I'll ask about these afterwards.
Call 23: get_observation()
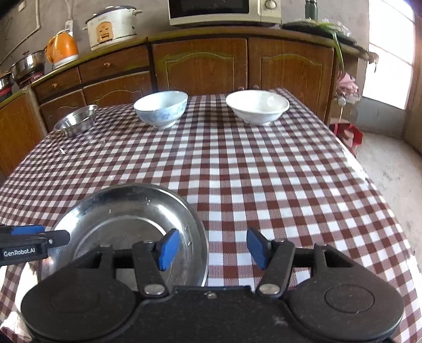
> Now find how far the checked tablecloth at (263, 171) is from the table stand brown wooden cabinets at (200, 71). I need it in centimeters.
Straight line: 58.1cm.
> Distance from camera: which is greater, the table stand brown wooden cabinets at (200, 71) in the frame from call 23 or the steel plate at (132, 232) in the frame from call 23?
The farther one is the table stand brown wooden cabinets.
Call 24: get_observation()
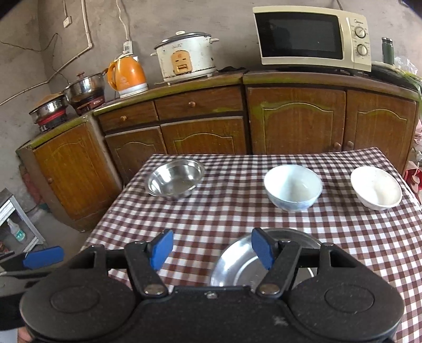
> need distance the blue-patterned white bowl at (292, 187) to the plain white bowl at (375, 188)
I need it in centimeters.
About 24.6cm.
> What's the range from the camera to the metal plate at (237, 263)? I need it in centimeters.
It's about 32.6cm away.
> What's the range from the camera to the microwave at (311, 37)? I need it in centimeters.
49.6cm.
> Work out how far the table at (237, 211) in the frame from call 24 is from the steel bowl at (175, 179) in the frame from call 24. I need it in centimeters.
About 22.2cm, straight-line.
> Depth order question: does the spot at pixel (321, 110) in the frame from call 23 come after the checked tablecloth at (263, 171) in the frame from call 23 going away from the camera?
yep
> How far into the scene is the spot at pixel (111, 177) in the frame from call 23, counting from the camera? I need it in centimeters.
Looks like 31.8cm.
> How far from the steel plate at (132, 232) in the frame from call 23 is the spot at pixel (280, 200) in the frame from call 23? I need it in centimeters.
Straight line: 19.9cm.
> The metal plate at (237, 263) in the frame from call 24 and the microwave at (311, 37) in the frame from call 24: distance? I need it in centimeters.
They're about 77.1cm apart.
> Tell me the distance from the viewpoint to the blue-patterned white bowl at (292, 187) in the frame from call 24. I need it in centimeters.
Roughly 44.4cm from the viewpoint.
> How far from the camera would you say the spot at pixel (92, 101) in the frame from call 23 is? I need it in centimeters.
Roughly 76.1cm.
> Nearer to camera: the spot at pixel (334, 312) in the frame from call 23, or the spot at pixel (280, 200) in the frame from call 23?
Pretty sure it's the spot at pixel (334, 312) in the frame from call 23.
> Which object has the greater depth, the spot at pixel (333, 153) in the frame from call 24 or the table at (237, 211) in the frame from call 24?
I'd go with the spot at pixel (333, 153) in the frame from call 24.
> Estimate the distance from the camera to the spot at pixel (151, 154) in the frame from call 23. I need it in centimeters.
About 36.1cm.
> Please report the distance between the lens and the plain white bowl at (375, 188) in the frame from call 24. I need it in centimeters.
I'd say 38.3cm.
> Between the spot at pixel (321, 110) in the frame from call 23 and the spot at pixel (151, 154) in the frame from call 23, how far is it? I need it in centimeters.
That's roughly 76.4cm.
